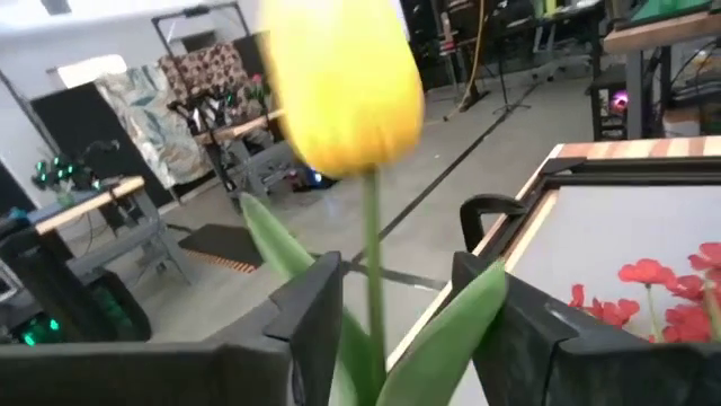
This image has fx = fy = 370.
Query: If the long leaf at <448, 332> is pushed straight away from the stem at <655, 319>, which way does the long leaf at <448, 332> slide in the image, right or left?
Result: Left.
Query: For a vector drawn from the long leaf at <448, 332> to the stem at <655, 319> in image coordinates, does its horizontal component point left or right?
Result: Right.
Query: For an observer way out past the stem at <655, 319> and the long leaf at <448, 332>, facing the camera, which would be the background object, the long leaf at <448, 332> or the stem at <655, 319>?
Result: The long leaf.
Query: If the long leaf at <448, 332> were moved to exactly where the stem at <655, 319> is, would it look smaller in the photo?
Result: Yes.
